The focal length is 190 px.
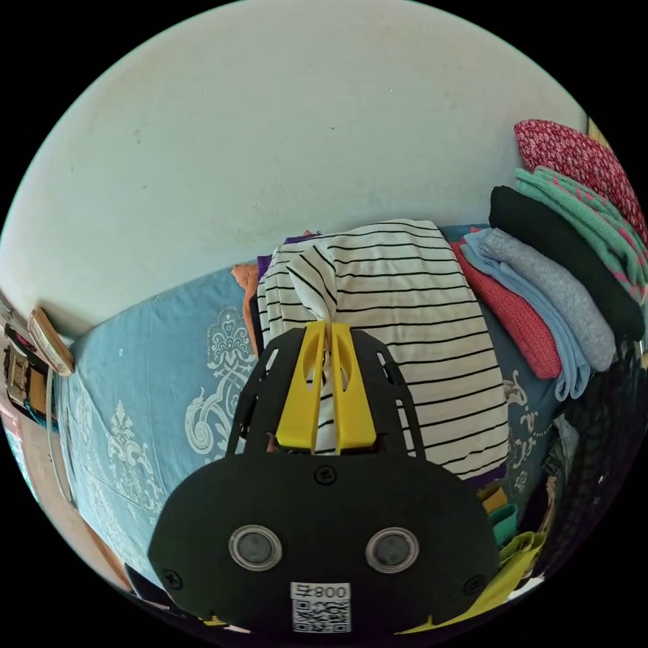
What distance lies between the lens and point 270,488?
0.131 feet

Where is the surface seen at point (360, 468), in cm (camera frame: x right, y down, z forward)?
(1.0, 4.1, 4.6)

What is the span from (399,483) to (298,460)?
3.1 centimetres

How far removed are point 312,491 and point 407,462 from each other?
0.097ft

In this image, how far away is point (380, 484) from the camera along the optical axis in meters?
0.042

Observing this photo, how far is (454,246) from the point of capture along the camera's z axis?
34.5cm

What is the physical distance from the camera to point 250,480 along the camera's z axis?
41mm

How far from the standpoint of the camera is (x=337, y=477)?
44 mm

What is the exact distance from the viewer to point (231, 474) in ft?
0.138

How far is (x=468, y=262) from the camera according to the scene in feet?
1.057

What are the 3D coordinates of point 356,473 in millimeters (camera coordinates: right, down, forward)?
(9, 42, 45)

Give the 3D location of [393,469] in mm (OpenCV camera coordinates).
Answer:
(21, 42, 45)

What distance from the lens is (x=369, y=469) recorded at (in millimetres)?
45

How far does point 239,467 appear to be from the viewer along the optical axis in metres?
0.044
